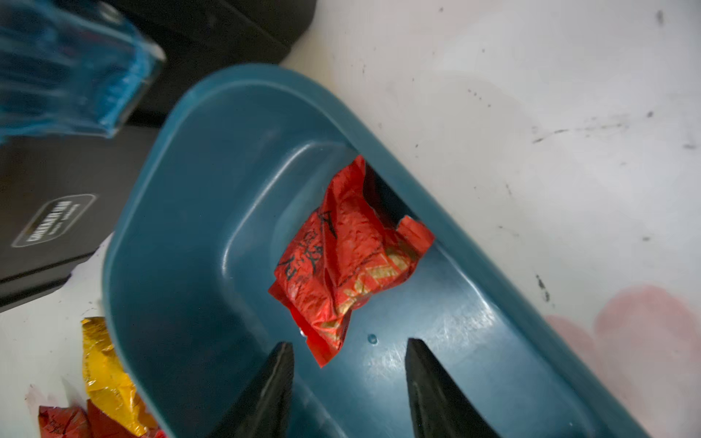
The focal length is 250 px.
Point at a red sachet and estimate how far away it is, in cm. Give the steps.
Pixel: (349, 257)
Edges: (302, 225), (375, 293)
Size in pixels = √((375 - 302)² + (293 - 225)²) = 100 px
Physical size ≈ 4.6 cm
Distance = focal length × physical size / size in pixels = 250 × 4.6 / 100 = 11.5 cm
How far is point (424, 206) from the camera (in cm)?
6.9
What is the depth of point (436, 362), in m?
0.08
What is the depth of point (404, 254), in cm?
10.3
